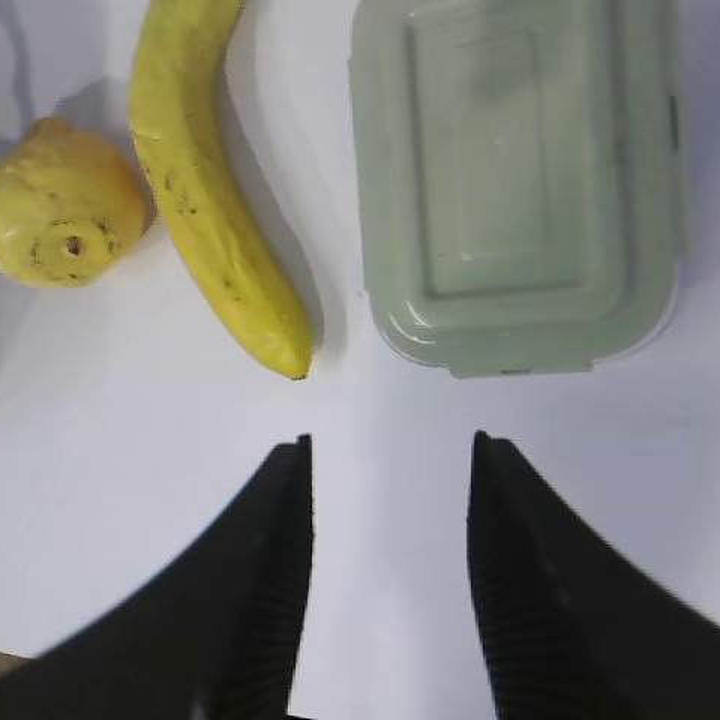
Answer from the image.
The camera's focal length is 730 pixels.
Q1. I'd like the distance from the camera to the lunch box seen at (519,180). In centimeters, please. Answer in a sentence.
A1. The z-distance from the camera to the lunch box seen at (519,180) is 23.7 cm.

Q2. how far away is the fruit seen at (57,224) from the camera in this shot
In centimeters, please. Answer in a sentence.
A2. The camera is separated from the fruit seen at (57,224) by 31.9 cm.

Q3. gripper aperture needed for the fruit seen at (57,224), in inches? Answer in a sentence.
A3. The fruit seen at (57,224) is approximately 2.9 in in width.

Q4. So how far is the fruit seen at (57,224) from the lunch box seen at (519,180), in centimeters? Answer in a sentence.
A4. The straight-line distance between the fruit seen at (57,224) and the lunch box seen at (519,180) is 20.3 cm.

